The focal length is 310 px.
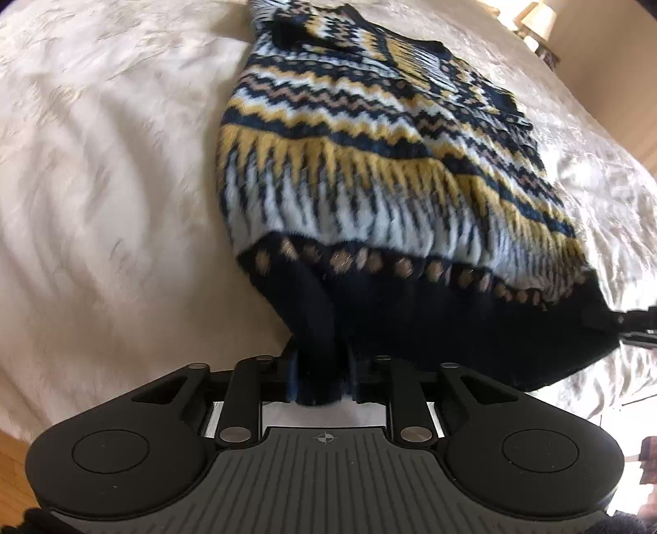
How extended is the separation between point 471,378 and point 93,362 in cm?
16.2

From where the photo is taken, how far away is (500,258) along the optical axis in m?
0.201

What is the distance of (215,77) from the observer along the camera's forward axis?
0.204 m

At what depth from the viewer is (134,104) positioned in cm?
17.1

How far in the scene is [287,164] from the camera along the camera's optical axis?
18.1 cm

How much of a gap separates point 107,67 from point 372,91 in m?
0.259

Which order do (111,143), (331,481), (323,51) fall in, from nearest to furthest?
(331,481) < (111,143) < (323,51)

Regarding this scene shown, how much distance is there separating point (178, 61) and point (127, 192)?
0.521ft

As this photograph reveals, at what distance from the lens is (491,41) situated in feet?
2.158

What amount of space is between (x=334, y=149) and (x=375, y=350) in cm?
13.2

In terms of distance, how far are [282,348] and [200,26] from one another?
0.352 meters

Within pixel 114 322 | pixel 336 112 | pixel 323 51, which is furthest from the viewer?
pixel 323 51

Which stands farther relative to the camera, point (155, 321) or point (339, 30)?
point (339, 30)

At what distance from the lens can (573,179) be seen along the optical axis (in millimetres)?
362

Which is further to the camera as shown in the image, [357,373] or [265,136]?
[265,136]

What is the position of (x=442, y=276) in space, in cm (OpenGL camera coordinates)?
(7.3, -0.1, -18.2)

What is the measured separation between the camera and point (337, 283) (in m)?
0.162

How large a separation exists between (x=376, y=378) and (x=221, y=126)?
6.88 inches

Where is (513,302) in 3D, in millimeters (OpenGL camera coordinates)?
(142, -21, -198)

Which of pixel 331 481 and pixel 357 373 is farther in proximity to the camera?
pixel 357 373

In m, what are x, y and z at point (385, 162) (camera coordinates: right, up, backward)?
(0.043, 0.080, -0.206)

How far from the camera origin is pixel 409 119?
24.0cm

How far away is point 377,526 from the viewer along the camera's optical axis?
38 mm
